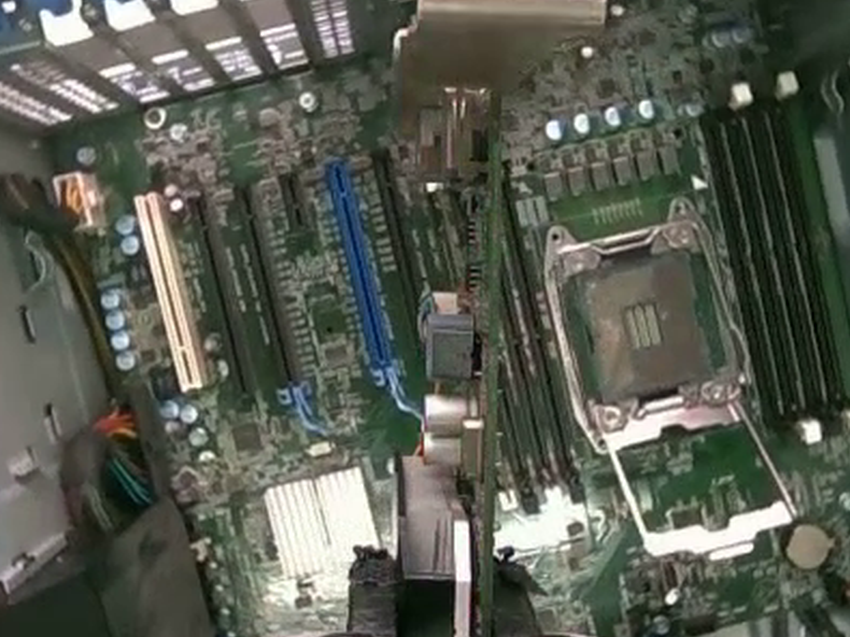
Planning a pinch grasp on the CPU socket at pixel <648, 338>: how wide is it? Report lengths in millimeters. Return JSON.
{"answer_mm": 79}
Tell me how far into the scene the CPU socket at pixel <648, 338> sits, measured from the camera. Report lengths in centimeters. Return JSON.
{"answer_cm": 37.4}
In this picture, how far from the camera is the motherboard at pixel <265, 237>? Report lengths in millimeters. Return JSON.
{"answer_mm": 372}
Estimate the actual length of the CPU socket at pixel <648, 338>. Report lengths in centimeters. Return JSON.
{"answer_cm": 13.8}
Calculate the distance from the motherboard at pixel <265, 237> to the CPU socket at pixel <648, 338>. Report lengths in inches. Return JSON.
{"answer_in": 6.9}
